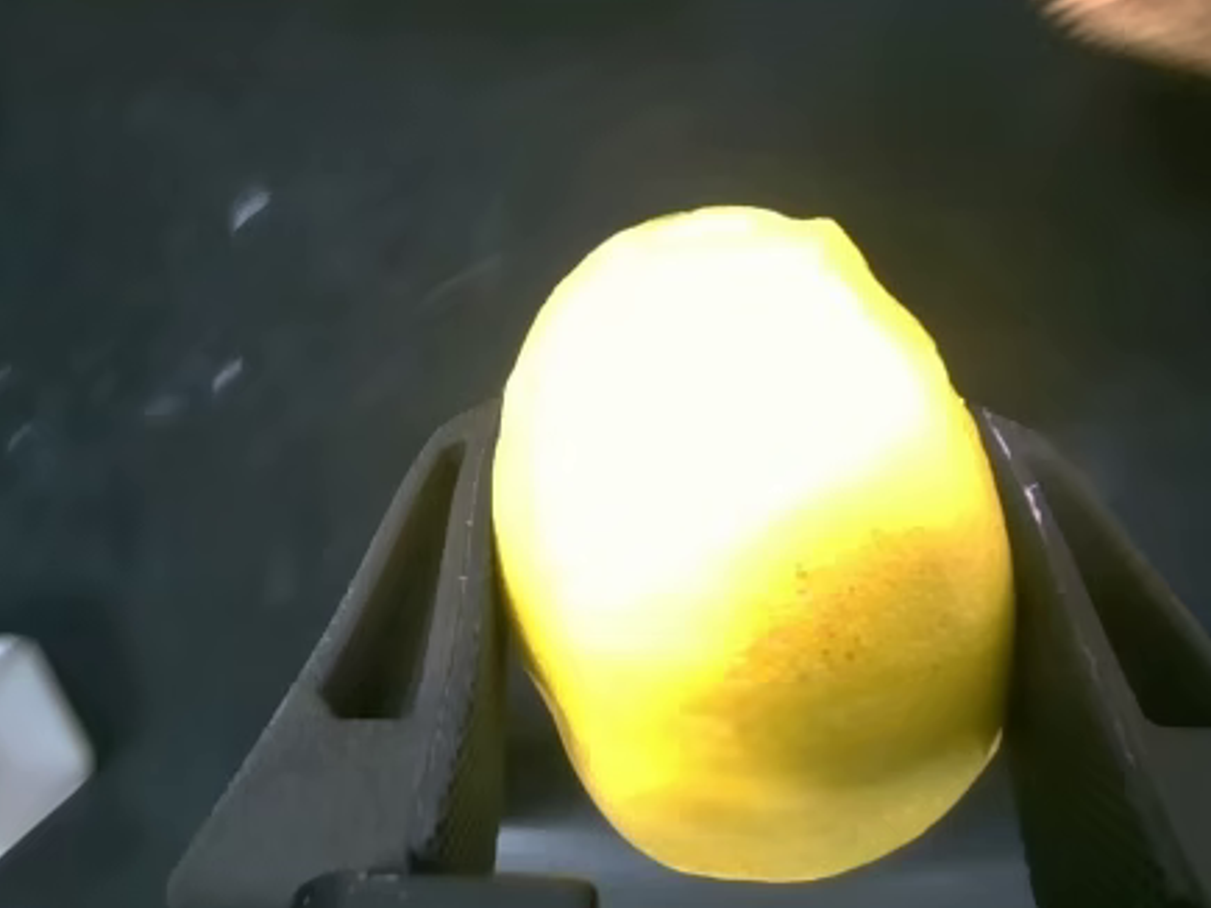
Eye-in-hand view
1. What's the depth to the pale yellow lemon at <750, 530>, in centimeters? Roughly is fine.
Roughly 9 centimeters from the viewpoint.
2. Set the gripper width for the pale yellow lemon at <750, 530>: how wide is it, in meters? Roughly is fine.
It measures about 0.06 meters.
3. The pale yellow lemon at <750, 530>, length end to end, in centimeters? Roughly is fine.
8 centimeters.
